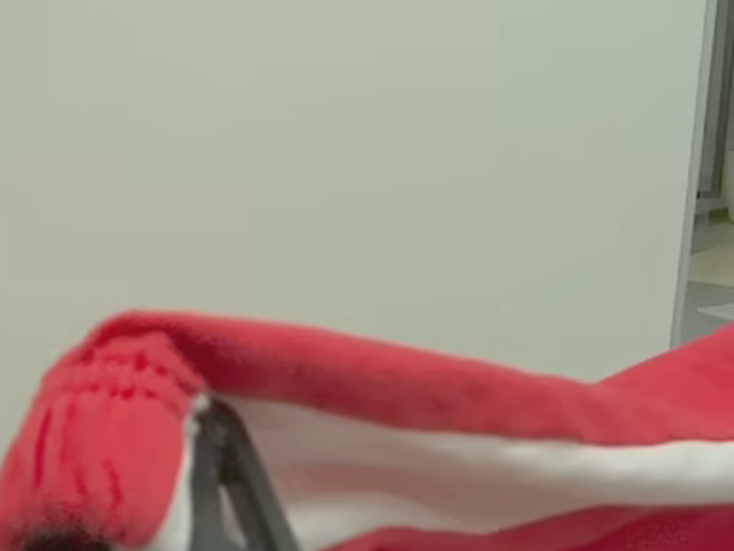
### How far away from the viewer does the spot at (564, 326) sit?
91.6 cm

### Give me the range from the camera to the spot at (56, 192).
49.1 cm

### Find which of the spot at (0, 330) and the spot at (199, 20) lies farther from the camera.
the spot at (199, 20)

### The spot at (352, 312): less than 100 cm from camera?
yep

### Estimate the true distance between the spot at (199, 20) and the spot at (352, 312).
23.5 cm

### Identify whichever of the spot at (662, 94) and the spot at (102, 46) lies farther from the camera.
the spot at (662, 94)

